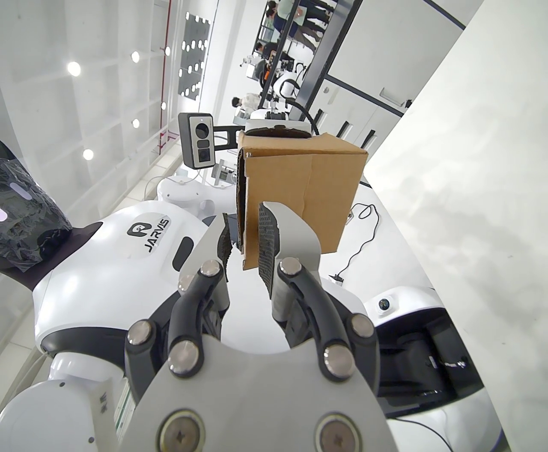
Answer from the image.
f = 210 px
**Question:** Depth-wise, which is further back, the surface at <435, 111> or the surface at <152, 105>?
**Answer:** The surface at <152, 105>

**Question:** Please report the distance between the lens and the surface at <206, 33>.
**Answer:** 213.8 in

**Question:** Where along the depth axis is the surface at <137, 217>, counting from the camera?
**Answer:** 13.8 in

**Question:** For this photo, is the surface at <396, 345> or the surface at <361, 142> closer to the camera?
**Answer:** The surface at <396, 345>

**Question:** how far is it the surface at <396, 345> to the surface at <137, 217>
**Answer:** 39.9 in

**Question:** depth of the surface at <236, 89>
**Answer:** 233.1 in

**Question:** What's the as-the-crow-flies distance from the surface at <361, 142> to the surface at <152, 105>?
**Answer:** 258.6 in

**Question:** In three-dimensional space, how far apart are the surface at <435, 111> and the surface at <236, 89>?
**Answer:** 257.8 in

